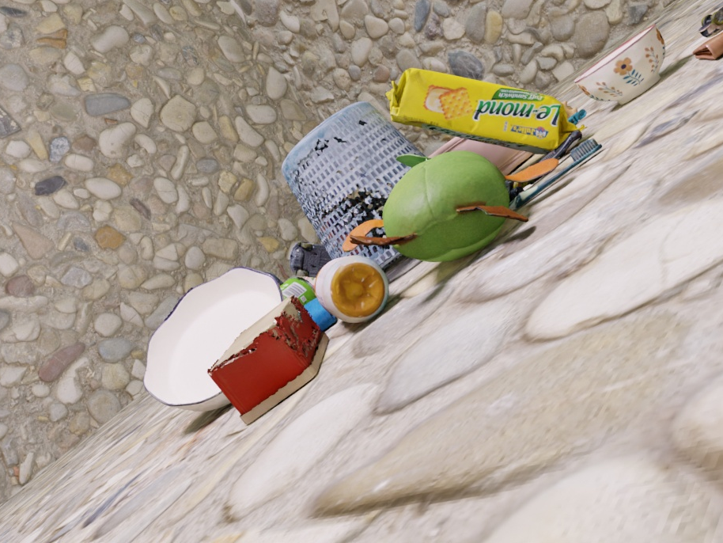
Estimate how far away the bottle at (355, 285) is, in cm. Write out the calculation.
Opposite edges: (314, 289), (389, 289)
True size ≈ 8.2 cm
Size in pixels = 389 − 314 = 75 px
Focal length ≈ 730 px
Distance = focal length × true size / size in pixels = 730 × 8.2 / 75 = 79.8 cm
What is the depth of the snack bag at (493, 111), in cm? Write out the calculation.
Opposite edges: (388, 91), (576, 131)
True size ≈ 24.6 cm
Size in pixels = √((576 − 388)² + (131 − 91)²) = 192 px
Distance = focal length × true size / size in pixels = 730 × 24.6 / 192 = 93.5 cm
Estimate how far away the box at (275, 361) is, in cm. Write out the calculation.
Opposite edges: (225, 395), (318, 325)
True size ≈ 11.7 cm
Size in pixels = √((318 − 225)² + (395 − 325)²) = 116 px
Distance = focal length × true size / size in pixels = 730 × 11.7 / 116 = 73.6 cm
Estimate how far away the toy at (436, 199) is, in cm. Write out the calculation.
Opposite edges: (343, 249), (557, 160)
True size ≈ 22.5 cm
Size in pixels = √((557 − 343)² + (249 − 160)²) = 232 px
Distance = focal length × true size / size in pixels = 730 × 22.5 / 232 = 70.8 cm
